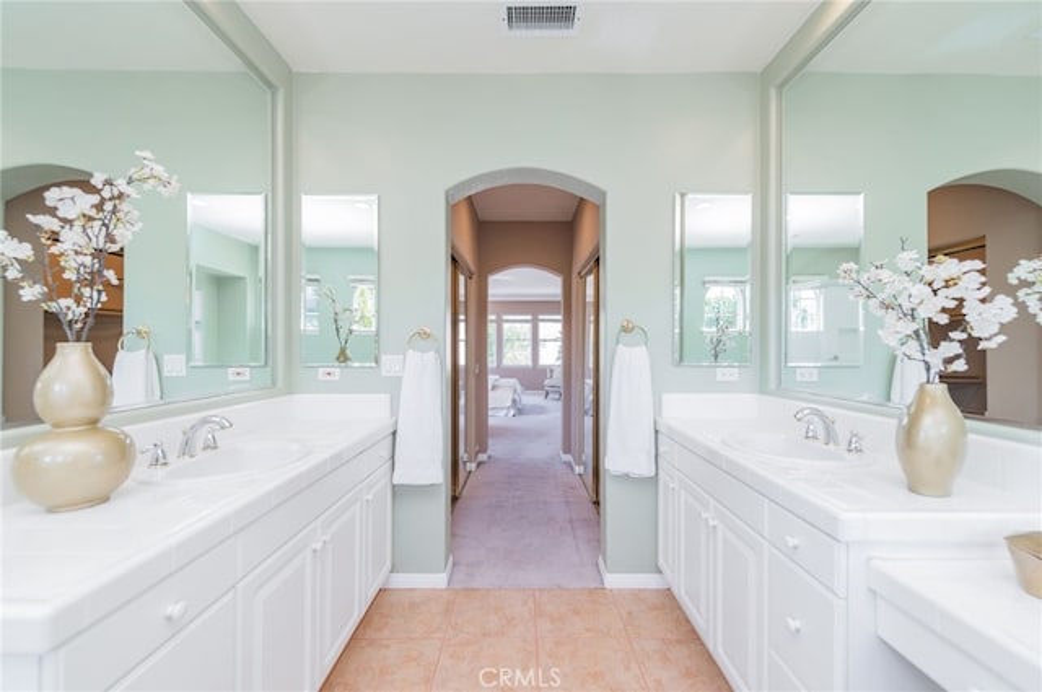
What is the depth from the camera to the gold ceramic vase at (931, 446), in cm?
117.7
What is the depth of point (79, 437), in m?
1.073
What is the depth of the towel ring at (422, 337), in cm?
243.6
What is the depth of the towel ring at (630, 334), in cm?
244.5
